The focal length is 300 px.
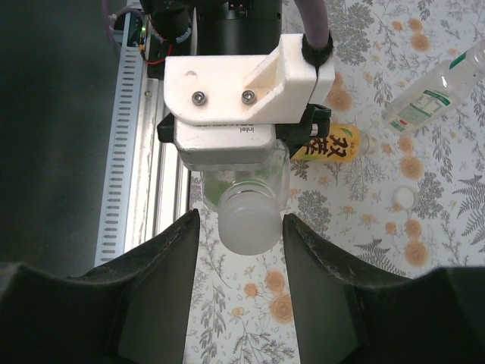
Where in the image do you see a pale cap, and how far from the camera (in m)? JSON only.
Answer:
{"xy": [246, 223], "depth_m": 0.146}

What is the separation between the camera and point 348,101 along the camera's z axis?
536 mm

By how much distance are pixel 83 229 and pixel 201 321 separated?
0.222 meters

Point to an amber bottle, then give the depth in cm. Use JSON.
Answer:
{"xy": [331, 145], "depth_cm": 45.1}

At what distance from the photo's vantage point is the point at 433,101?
42.8cm

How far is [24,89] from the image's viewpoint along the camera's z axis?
1.593 ft

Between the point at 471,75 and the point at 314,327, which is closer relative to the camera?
the point at 314,327

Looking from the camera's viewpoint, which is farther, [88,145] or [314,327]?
[88,145]

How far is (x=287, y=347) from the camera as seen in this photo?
435mm

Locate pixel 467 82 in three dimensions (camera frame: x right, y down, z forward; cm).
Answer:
(29.1, -12.7, 38.3)

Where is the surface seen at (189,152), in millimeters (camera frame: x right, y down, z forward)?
(-22, -12, 121)

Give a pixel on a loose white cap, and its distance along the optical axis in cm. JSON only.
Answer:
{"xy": [403, 197], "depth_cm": 50.3}

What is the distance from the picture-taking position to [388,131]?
53.1cm

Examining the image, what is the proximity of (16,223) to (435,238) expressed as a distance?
661mm

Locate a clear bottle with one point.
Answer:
(428, 91)

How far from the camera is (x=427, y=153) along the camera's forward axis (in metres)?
0.528

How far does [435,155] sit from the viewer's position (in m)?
0.528

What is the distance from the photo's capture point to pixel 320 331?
0.076 metres

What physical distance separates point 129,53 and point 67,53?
0.341 feet

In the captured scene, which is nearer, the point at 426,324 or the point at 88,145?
the point at 426,324

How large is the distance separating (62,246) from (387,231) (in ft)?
1.665
